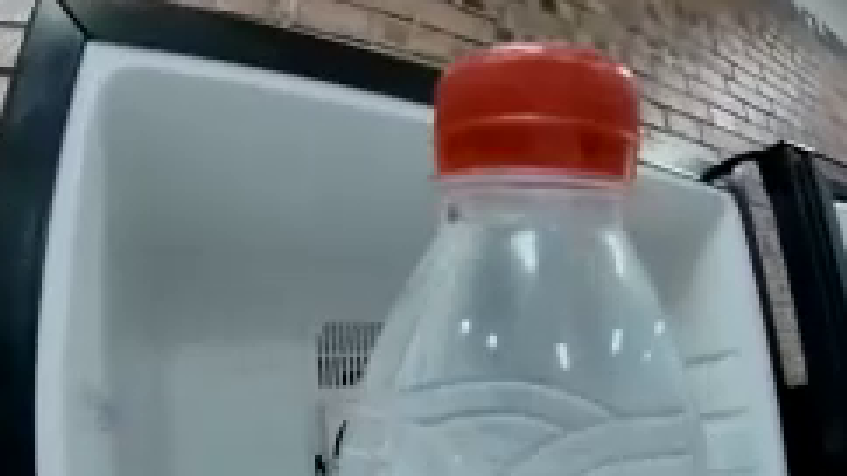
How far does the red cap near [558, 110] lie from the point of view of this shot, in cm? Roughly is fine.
7 centimeters.
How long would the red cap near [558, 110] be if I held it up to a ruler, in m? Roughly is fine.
It measures roughly 0.03 meters.
